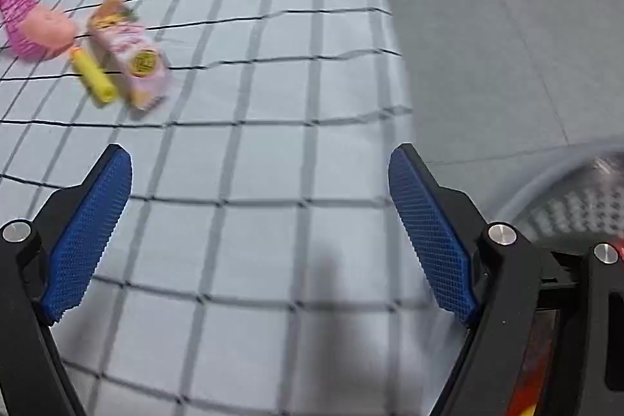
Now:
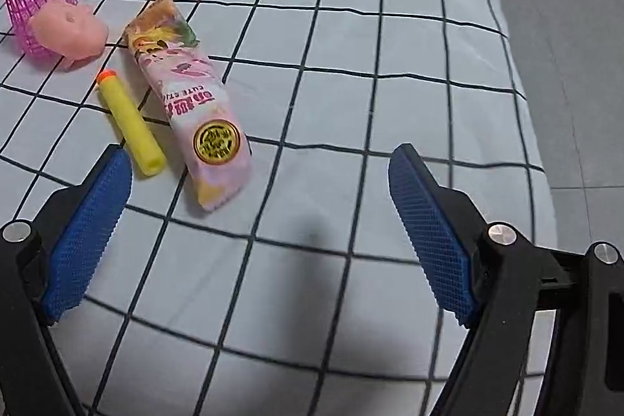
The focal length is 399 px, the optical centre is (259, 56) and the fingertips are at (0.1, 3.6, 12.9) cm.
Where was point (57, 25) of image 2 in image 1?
[39, 24]
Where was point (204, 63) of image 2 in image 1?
[144, 31]
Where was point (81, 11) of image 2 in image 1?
[57, 14]
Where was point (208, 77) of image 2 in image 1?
[143, 34]
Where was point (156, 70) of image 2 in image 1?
[109, 36]
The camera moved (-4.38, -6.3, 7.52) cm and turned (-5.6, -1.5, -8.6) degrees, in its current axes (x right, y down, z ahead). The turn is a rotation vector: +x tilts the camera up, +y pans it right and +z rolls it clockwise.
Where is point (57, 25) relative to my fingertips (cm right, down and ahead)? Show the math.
Match in image 1: (39, 24)
Lens distortion: too large to triangulate
Estimated depth ~ 21.6 cm
Right of the camera ~ -12.1 cm
Down from the camera ~ -1.9 cm
From the fingertips = (right, down, depth) - fingertips = (-12.1, -1.9, 21.6) - (0.1, 3.6, 12.9) = (-12.2, -5.5, 8.7) cm
Between the fingers? no
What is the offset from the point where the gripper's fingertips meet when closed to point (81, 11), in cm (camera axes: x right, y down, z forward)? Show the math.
Match in image 1: (57, 14)
Lens distortion: too large to triangulate
Estimated depth ~ 22.8 cm
Right of the camera ~ -11.0 cm
Down from the camera ~ -2.8 cm
From the fingertips = (right, down, depth) - fingertips = (-11.0, -2.8, 22.8) - (0.1, 3.6, 12.9) = (-11.1, -6.4, 9.9) cm
Between the fingers? no
